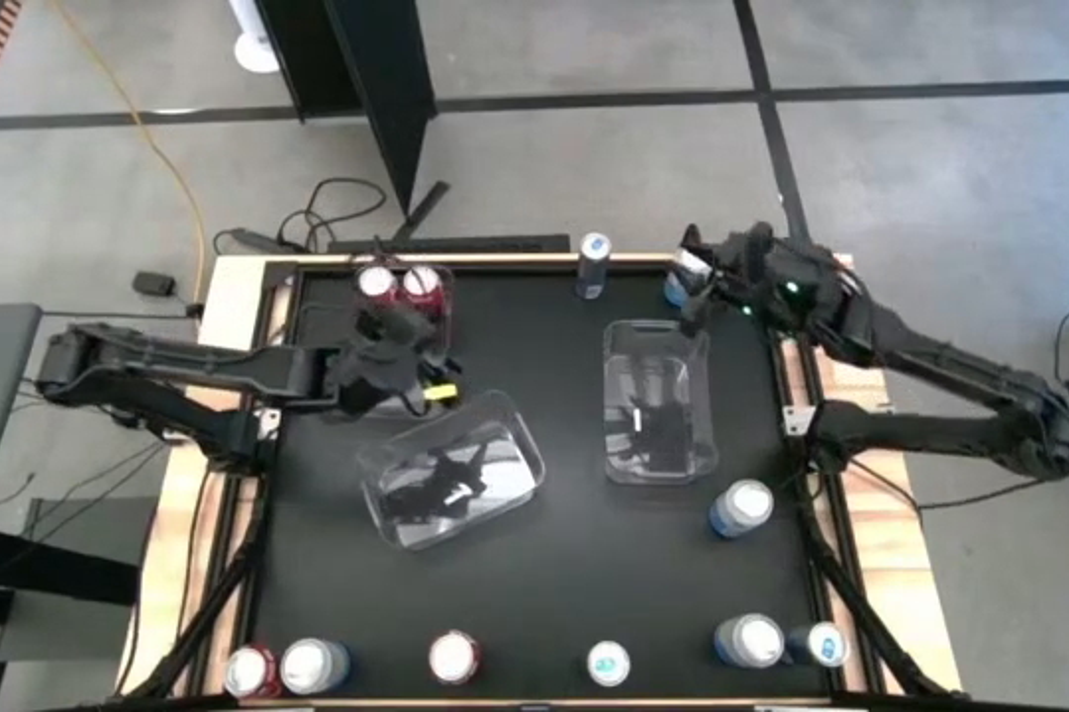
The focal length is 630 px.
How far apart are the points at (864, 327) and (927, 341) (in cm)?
7.0
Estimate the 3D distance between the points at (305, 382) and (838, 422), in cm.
71.9
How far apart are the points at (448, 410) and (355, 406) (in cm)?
13.1
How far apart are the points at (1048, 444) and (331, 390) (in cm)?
79.6
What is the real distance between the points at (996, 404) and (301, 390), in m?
0.764
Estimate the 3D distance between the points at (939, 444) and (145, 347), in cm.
94.7
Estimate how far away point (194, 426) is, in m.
0.846
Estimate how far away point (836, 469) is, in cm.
93.9
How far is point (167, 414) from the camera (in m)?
0.807
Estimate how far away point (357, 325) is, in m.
0.853
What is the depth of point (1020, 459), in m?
0.701
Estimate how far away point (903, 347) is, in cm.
70.8
